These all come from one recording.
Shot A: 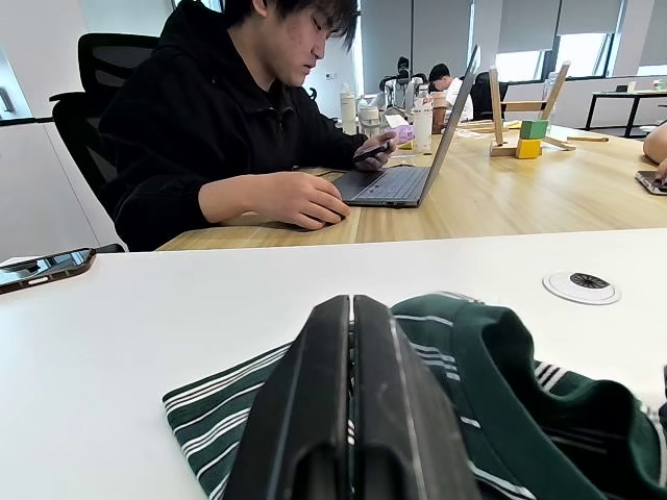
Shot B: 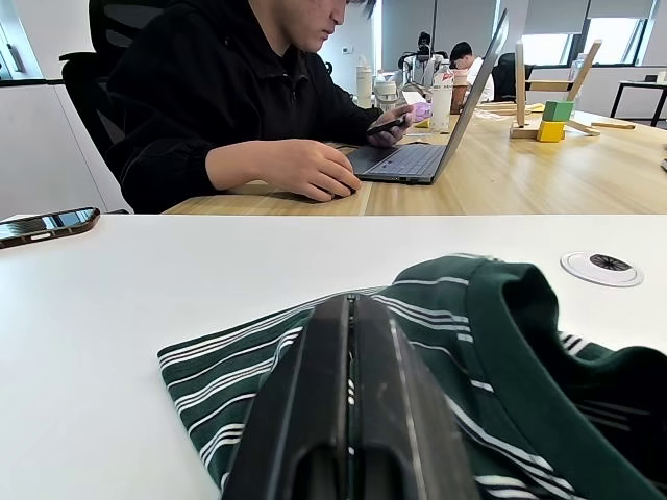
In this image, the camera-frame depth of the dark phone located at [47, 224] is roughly 0.385 meters.
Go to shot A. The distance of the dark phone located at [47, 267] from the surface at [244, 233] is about 0.242 meters.
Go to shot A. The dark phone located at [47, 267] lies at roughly 0.396 meters from the camera.
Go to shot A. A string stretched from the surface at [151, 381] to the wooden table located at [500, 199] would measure 0.504 meters.
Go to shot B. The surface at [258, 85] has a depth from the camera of 0.598 meters.
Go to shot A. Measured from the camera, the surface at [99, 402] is 0.212 meters away.
